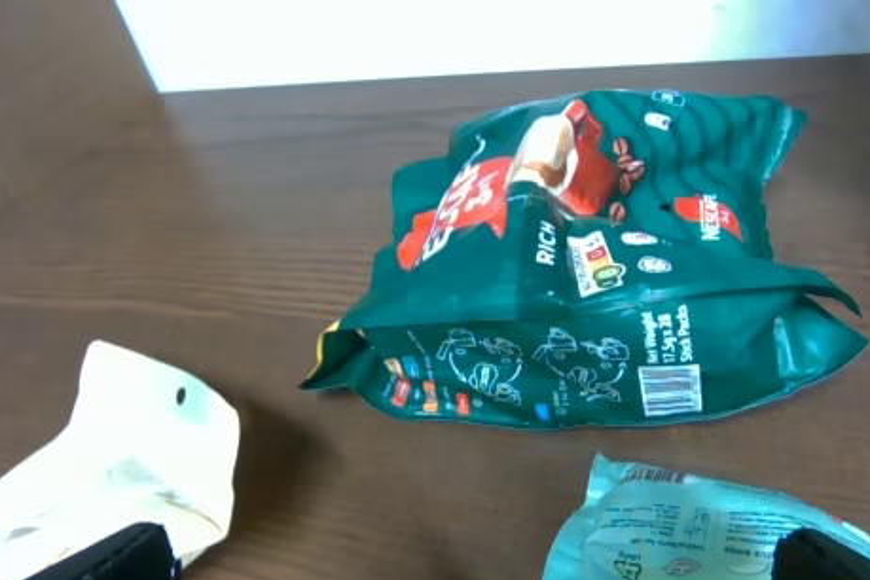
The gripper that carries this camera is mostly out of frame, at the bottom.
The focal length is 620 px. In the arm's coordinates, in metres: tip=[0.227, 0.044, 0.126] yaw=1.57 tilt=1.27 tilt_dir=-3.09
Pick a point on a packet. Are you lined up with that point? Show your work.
Packet: pixel (584, 300)
Where the gripper would land if lowered straight down: below the image
Gap right in the image ≈ 0.033 m
Gap up in the image ≈ 0.132 m
Image right, in the arm's axes = (cos(yaw), sin(yaw)) = (cos(1.57), sin(1.57)) = (0.001, 1.000)
Image up, in the arm's axes = (-sin(yaw), cos(yaw)) = (-1.000, 0.001)
Move = gap right × image right + gap up × image up = 0.033 × (0.001, 1.000) + 0.132 × (-1.000, 0.001) = (-0.132, 0.033) m
Goal = tip + move = (0.227, 0.044) + (-0.132, 0.033) = (0.095, 0.077) m
Distance to move = √((-0.132)² + 0.033²) = 0.136 m
Lined up (within 0.02 m)? 0.136 ≥ 0.02, so no
